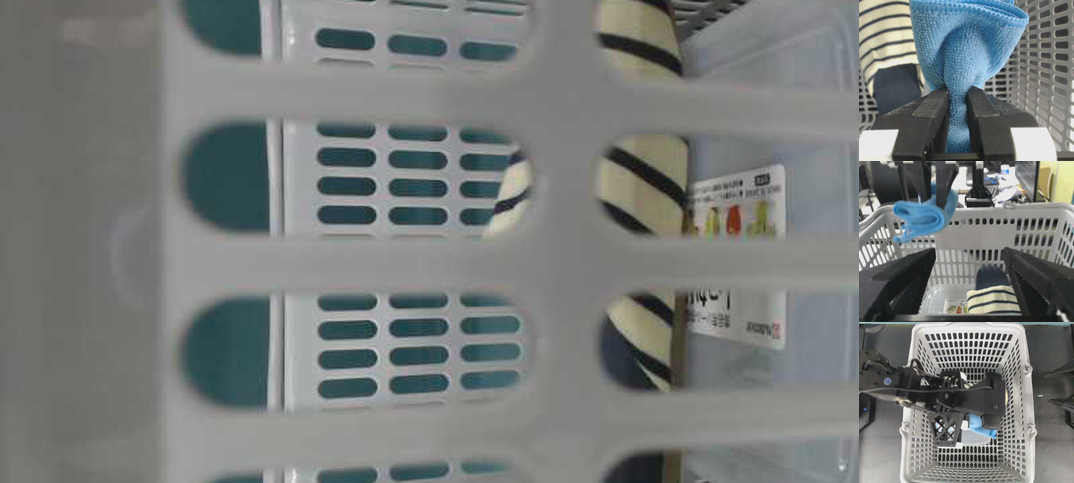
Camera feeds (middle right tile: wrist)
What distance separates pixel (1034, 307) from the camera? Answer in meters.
0.117 m
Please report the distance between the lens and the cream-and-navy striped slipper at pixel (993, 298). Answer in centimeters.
33.5 cm
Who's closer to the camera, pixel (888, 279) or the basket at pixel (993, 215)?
Pixel (888, 279)
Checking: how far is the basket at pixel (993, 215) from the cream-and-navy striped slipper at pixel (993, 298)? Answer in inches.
6.3 in
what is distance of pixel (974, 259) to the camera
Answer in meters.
0.452 m
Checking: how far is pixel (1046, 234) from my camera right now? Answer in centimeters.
43.7 cm
